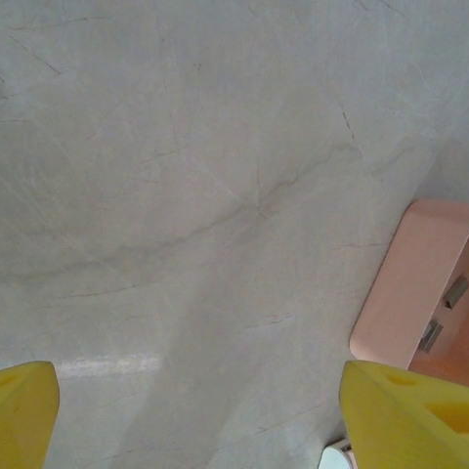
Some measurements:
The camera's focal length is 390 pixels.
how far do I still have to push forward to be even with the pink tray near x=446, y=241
136 millimetres in the pointing direction.
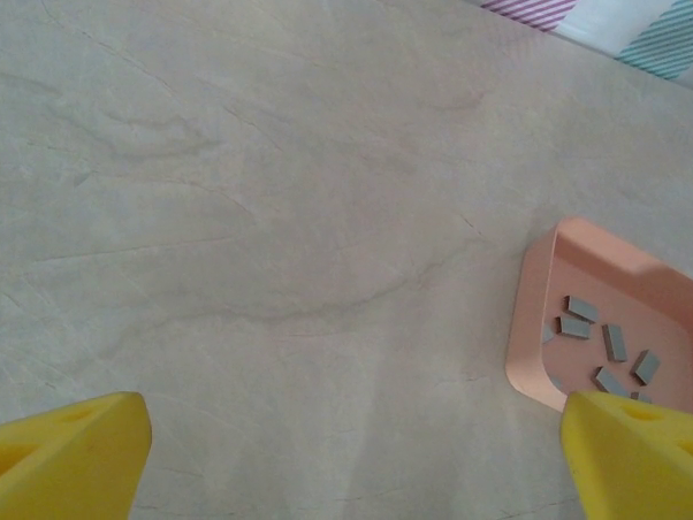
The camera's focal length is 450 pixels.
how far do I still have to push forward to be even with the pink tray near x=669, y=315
238 millimetres in the pointing direction.
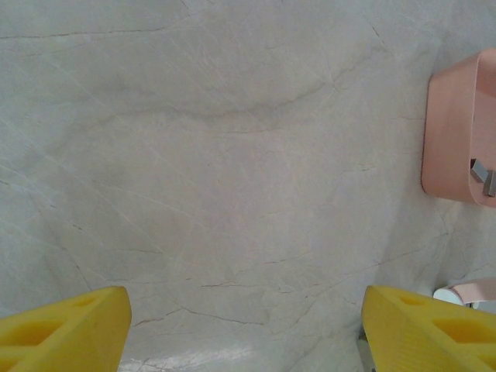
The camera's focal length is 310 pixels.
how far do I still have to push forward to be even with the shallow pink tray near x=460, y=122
173 millimetres in the pointing direction.
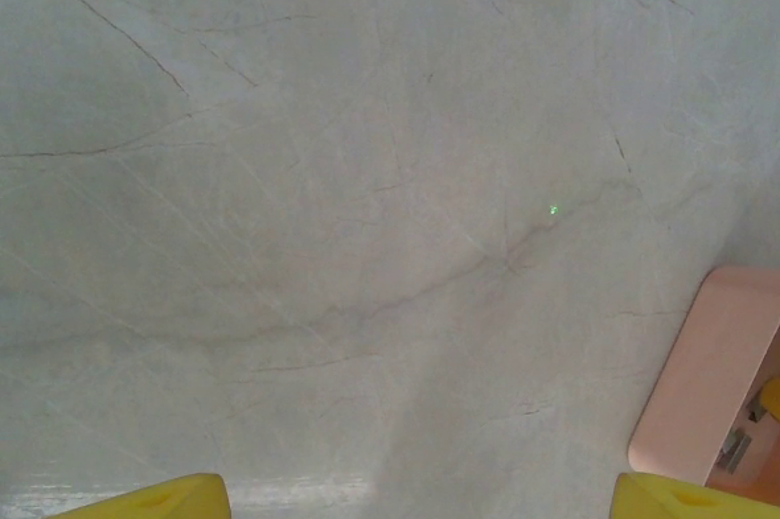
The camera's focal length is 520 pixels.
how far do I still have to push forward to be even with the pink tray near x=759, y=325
135 millimetres in the pointing direction.
